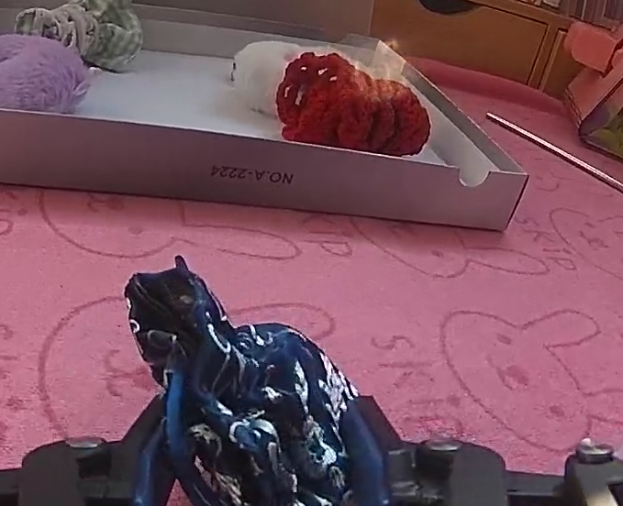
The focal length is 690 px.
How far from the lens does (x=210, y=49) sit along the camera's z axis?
48.3cm

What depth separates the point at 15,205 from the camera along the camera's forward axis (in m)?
0.26

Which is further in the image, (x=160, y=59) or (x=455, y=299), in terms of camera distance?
(x=160, y=59)

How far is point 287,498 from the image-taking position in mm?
122

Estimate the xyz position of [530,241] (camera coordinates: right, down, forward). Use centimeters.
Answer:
(12.1, -0.6, 36.6)

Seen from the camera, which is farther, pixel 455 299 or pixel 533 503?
pixel 455 299

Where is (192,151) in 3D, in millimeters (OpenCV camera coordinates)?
(-50, -43, 285)

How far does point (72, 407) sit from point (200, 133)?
13.7cm

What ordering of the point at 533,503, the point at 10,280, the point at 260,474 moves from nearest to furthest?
1. the point at 533,503
2. the point at 260,474
3. the point at 10,280

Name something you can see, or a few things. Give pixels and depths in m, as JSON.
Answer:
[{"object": "blue pouch", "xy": [269, 456], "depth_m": 0.123}]

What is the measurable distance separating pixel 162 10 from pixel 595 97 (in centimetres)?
37.0

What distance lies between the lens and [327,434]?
13.3 centimetres

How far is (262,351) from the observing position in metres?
0.14

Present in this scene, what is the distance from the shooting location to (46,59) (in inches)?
12.36

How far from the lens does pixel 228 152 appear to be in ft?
0.95

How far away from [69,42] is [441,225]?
0.23 m

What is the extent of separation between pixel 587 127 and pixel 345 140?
0.30 metres

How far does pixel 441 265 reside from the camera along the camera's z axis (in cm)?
31.3
